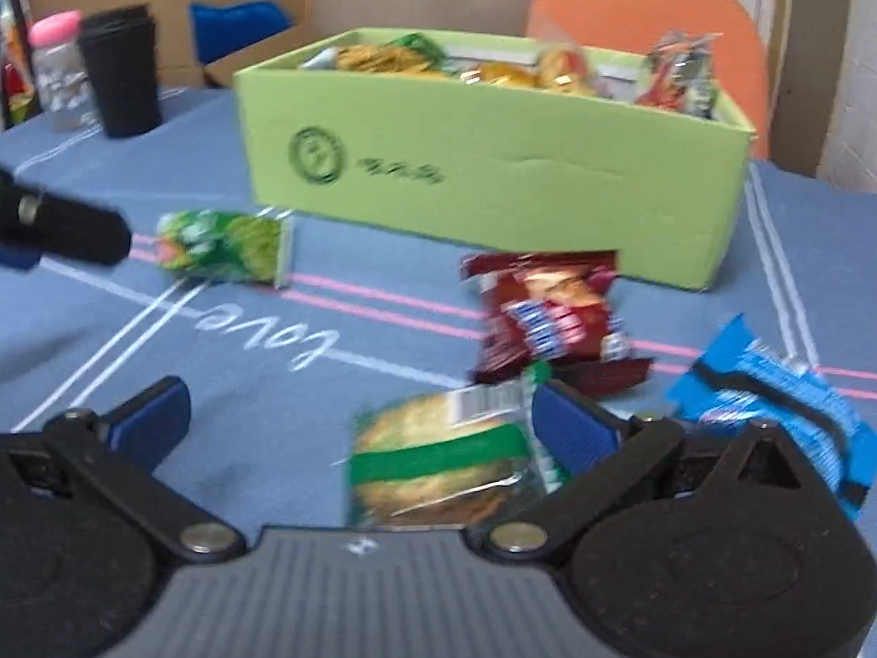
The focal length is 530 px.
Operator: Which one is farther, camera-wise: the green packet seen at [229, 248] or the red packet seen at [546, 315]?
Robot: green packet
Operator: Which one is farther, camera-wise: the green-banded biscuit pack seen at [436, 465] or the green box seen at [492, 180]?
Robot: green box
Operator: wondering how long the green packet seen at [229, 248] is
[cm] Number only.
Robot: 7.2
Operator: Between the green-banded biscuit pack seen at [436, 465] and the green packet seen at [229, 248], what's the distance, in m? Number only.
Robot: 0.159
